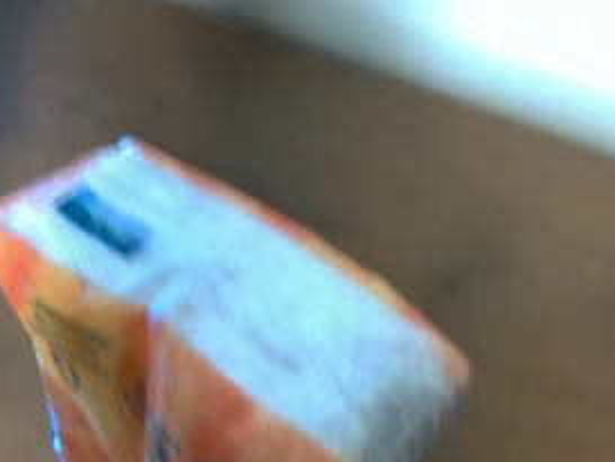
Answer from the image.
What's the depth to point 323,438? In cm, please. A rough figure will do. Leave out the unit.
6
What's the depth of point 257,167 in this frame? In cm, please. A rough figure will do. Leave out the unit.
27
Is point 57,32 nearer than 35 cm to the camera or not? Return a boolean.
True
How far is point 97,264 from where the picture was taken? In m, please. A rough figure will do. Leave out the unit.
0.08
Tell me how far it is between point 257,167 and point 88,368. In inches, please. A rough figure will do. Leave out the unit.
8
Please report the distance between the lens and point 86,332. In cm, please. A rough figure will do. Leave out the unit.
8
